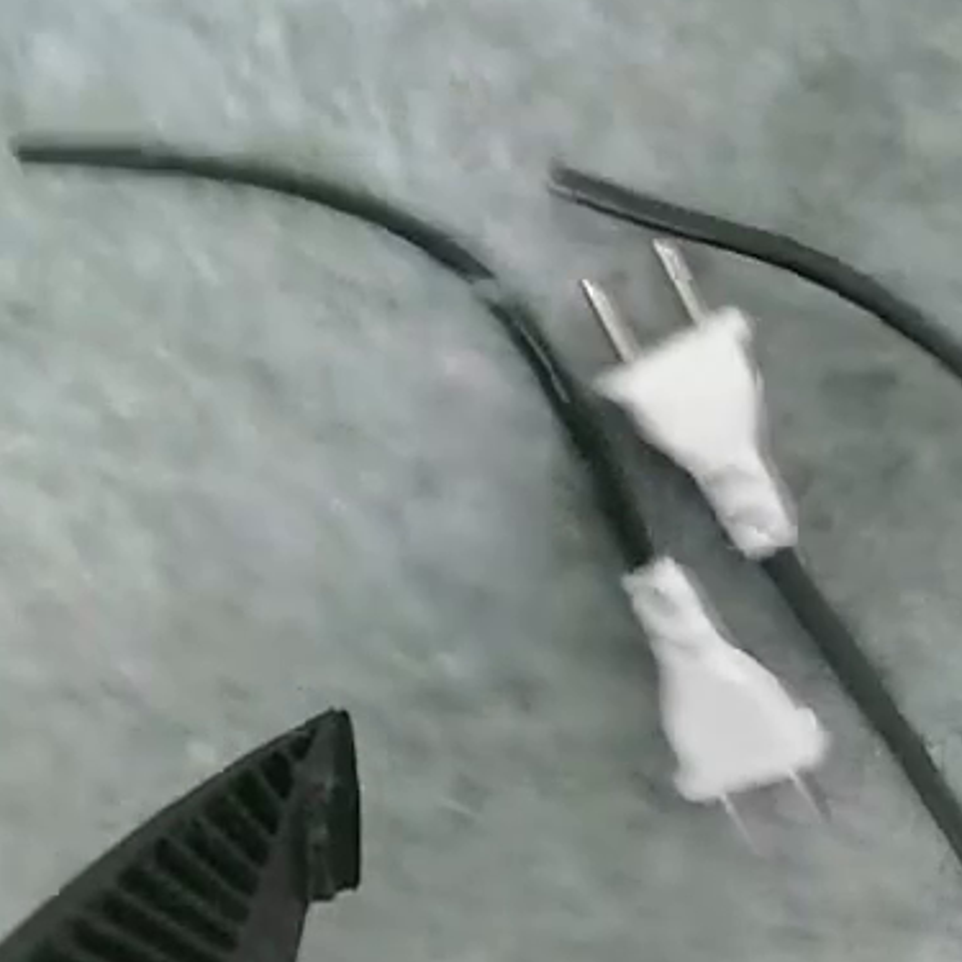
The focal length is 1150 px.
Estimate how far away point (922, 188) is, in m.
0.195
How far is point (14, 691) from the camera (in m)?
0.182
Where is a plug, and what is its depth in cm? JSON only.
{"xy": [693, 393], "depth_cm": 17.9}
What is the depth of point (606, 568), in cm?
19.5
